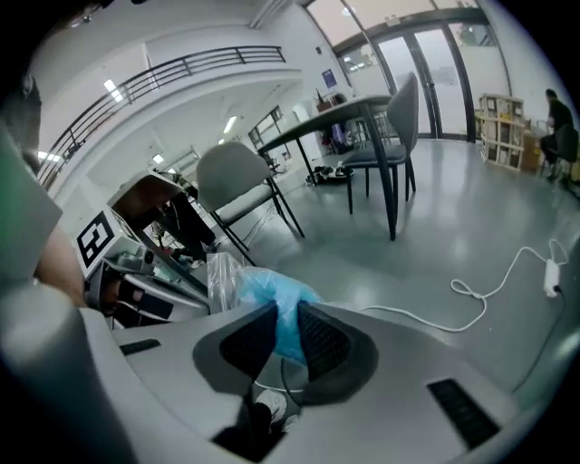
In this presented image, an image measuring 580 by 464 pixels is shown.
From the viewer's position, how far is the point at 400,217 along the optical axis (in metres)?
0.73

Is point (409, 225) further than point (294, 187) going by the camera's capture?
No

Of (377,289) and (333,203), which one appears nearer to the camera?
(377,289)

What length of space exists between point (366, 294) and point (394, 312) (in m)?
0.13

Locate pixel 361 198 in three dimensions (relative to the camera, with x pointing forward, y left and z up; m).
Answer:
(1.058, -0.593, 0.300)

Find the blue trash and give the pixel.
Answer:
(271, 293)

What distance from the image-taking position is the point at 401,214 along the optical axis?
2.430 ft

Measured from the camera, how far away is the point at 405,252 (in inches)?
21.72

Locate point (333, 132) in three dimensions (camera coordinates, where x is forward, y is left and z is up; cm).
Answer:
(276.1, -102.0, 242.6)

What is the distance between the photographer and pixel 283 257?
34.99 inches

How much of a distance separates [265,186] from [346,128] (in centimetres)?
309.2

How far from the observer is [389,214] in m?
0.59

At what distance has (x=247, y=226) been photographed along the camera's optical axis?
1.55m

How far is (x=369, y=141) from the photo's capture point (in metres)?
2.59

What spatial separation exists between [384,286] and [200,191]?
3.058 feet

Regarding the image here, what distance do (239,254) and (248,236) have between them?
23.7cm

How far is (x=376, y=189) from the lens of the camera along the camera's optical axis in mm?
1075

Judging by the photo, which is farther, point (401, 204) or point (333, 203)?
point (333, 203)
